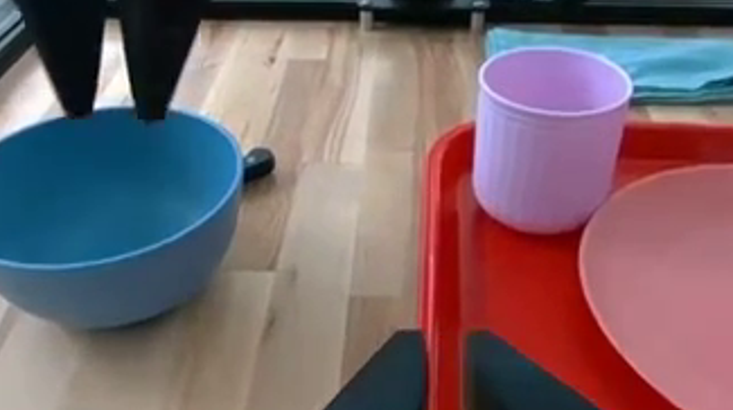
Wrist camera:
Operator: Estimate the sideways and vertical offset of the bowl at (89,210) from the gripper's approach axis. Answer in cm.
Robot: The in-plane displacement from the gripper axis to the bowl at (89,210) amounts to 19.1 centimetres to the left and 7.7 centimetres down.
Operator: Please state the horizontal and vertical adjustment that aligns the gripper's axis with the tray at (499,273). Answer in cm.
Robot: Move the gripper 5.5 centimetres to the right and 10.6 centimetres down.
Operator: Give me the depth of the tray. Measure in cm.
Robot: Looks like 42.3 centimetres.
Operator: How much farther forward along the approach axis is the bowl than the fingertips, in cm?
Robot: 32.3 centimetres ahead.
